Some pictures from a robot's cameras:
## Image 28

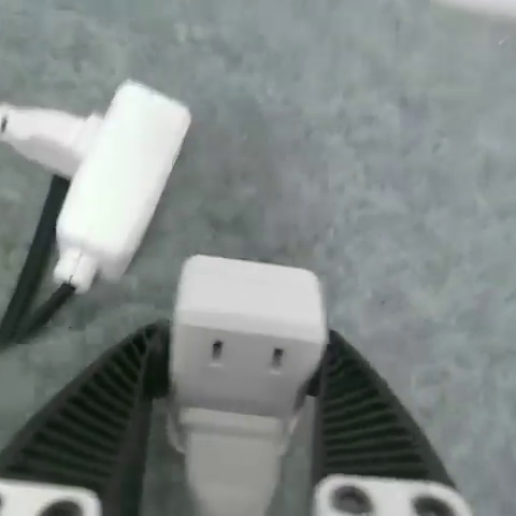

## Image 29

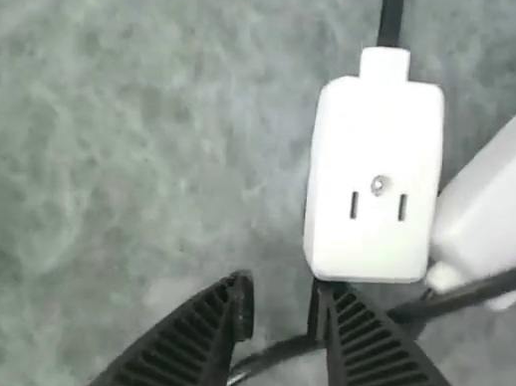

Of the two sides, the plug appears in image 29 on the right.
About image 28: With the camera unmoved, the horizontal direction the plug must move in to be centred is right.
